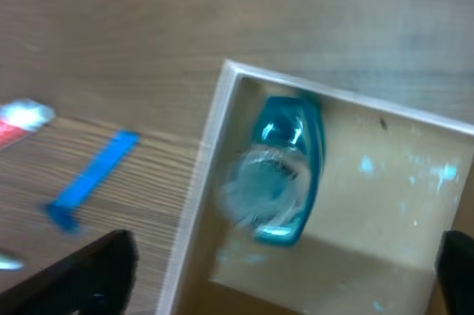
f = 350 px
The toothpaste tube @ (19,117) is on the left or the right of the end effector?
left
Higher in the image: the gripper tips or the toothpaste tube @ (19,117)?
the toothpaste tube @ (19,117)
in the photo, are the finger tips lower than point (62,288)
no
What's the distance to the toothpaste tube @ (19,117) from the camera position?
316 millimetres
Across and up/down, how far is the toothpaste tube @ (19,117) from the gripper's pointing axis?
left by 242 millimetres and down by 55 millimetres
